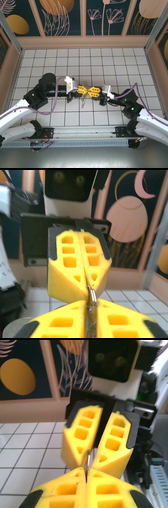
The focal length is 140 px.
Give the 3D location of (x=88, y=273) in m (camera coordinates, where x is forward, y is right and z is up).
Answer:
(0.098, 0.003, -0.014)

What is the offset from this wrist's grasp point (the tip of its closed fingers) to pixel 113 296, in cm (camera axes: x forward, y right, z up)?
(63.2, 15.2, -19.0)

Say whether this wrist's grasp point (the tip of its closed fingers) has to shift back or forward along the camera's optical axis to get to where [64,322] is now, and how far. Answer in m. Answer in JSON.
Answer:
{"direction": "back", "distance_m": 0.021}

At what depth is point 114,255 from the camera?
2.667 feet

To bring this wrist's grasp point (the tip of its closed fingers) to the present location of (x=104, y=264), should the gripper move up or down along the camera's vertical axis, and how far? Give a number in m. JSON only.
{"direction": "up", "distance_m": 0.027}

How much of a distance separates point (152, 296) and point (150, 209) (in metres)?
0.503

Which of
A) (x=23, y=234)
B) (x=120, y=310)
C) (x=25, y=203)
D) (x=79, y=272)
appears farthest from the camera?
(x=25, y=203)

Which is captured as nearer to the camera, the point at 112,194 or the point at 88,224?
the point at 88,224

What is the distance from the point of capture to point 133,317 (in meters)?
0.065

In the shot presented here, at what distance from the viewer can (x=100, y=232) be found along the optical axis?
0.437ft

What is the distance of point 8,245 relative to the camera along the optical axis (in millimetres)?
665

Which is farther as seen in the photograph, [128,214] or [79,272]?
[128,214]

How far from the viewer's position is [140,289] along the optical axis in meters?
0.922

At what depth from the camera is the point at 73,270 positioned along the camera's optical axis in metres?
0.096

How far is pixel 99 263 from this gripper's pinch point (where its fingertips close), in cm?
3.3

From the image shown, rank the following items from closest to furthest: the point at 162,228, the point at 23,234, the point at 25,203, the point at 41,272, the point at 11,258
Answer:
the point at 23,234
the point at 25,203
the point at 11,258
the point at 41,272
the point at 162,228

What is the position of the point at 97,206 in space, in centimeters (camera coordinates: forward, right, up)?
(70.6, 7.1, 24.2)

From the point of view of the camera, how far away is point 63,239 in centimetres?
11.8

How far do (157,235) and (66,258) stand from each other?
34.29 inches

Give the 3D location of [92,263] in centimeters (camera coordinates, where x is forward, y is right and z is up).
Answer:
(11.1, 0.7, -0.8)

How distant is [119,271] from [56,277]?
79.7cm

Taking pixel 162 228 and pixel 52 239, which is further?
pixel 162 228

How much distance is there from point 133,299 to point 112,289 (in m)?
0.127

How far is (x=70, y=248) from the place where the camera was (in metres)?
0.111

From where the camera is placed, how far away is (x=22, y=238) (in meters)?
0.137

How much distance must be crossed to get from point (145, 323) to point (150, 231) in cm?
86.0
